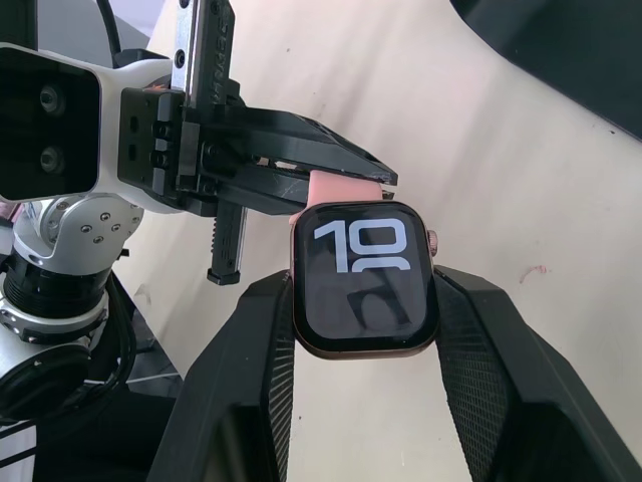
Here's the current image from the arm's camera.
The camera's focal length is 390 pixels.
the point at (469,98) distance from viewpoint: 0.199 m.
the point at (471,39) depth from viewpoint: 0.207 m.
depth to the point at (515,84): 0.184 m.
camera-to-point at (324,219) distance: 0.102 m.
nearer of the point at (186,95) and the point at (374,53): The point at (186,95).
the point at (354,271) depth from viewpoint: 0.095 m.
